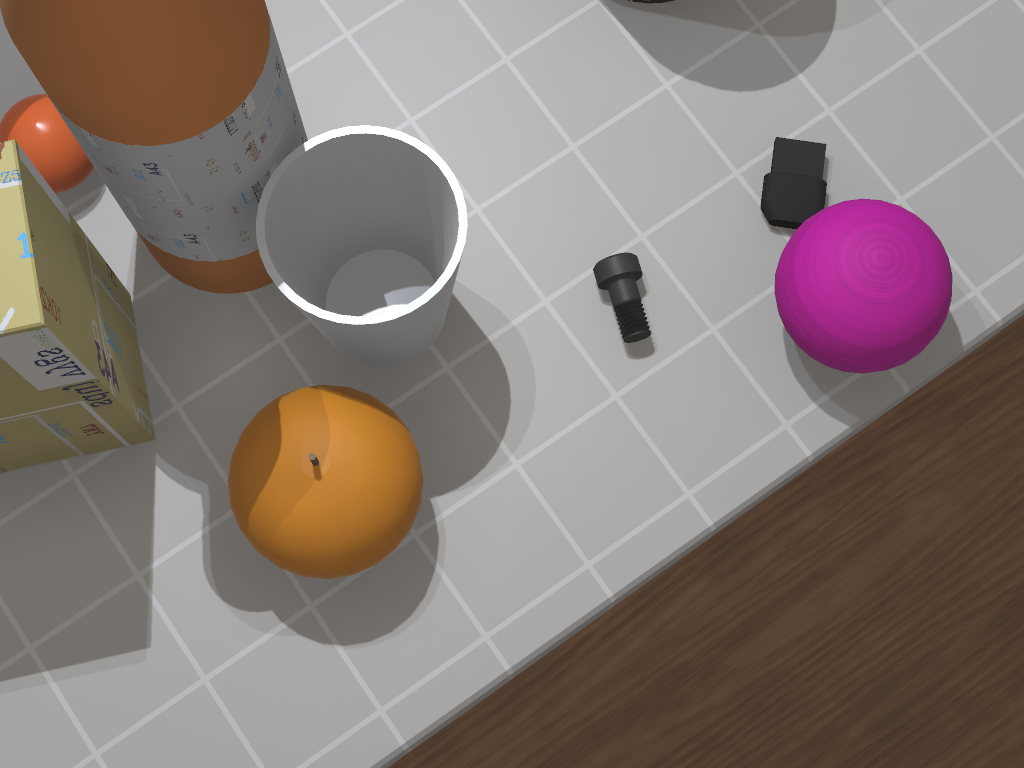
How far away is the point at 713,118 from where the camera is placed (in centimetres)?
67.0

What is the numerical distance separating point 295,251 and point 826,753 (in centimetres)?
86.7

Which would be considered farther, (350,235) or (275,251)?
(350,235)

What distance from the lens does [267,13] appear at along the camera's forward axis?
1.684 feet

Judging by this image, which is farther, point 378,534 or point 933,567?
point 933,567

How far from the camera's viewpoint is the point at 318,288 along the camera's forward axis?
0.63 metres

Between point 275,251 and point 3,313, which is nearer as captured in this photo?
point 3,313

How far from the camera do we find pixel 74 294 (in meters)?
0.54

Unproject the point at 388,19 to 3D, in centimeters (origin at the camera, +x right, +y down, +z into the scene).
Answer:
(-5.2, -15.5, 68.2)

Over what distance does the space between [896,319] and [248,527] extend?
24.7 cm

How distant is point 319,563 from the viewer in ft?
1.89

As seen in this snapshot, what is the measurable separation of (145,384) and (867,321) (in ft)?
0.92

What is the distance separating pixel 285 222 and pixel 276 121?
0.153 ft

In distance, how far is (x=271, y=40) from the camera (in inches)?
20.39

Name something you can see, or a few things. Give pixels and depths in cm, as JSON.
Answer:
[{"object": "cup", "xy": [365, 240], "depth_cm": 64.2}, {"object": "ball", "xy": [863, 286], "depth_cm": 58.4}]

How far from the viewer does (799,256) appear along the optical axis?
59.9 cm

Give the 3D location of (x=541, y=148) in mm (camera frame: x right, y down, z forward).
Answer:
(12, -98, 667)

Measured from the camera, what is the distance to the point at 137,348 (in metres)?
0.64
